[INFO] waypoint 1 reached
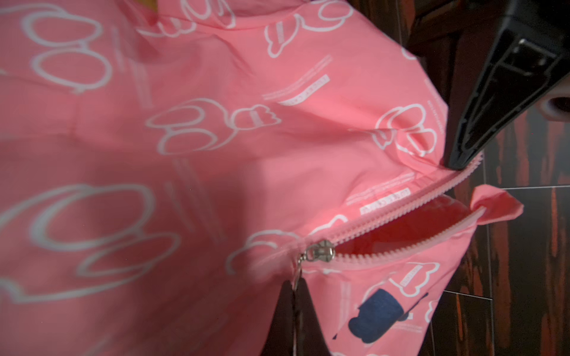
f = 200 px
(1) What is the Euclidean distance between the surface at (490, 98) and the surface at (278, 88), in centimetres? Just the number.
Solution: 12.1
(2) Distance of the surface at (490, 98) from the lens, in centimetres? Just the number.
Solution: 11.2
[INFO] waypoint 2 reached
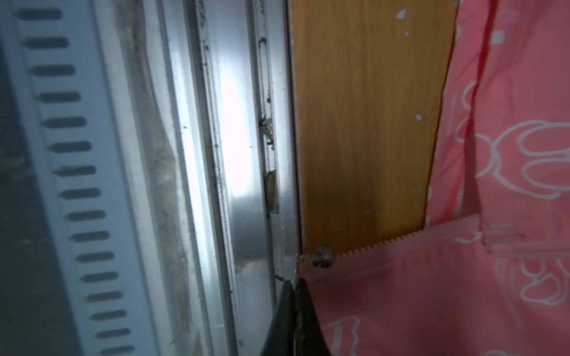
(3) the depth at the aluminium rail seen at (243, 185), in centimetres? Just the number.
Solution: 11.3
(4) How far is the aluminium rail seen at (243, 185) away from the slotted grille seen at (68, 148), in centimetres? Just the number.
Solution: 8.7
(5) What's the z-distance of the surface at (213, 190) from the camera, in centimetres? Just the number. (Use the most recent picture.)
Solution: 11.1
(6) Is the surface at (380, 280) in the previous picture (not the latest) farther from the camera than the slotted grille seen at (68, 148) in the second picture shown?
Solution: Yes
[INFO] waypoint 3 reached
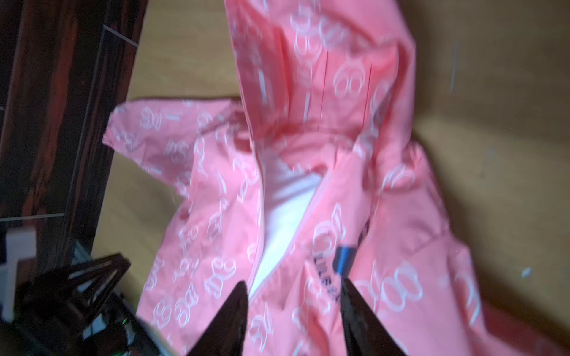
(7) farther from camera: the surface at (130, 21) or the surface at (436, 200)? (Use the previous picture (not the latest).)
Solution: surface at (436, 200)
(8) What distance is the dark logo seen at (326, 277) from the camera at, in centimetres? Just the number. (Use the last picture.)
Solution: 23.0
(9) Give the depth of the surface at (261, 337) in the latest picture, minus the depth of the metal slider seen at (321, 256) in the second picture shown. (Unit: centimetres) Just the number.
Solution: 15.2
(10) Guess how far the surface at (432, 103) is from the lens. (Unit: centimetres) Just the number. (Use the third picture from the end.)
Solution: 11.7
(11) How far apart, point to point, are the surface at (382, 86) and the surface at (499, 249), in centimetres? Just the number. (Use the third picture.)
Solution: 18.8
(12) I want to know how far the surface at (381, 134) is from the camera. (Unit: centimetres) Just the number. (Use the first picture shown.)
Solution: 11.8
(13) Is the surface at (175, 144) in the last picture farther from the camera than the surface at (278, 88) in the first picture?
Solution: Yes
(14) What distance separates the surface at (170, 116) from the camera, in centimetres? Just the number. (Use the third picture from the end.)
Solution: 11.2
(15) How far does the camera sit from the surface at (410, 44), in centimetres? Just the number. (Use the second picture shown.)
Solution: 11.1
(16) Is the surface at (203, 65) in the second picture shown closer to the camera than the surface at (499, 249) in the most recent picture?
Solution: Yes
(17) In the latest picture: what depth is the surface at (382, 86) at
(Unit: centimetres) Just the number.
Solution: 22.0
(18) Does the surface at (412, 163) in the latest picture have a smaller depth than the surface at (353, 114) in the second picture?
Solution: No
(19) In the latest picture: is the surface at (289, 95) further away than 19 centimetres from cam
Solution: Yes
